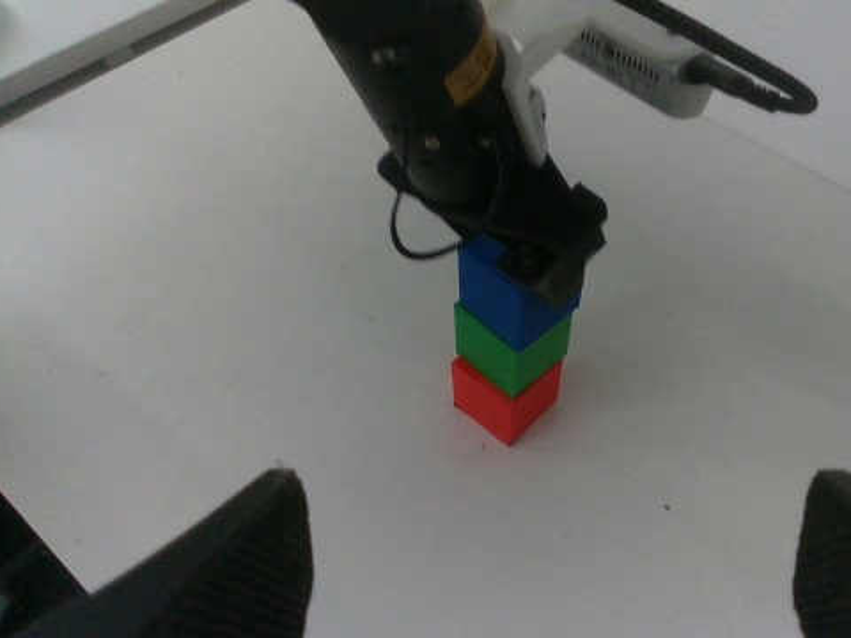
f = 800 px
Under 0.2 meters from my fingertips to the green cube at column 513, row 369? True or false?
false
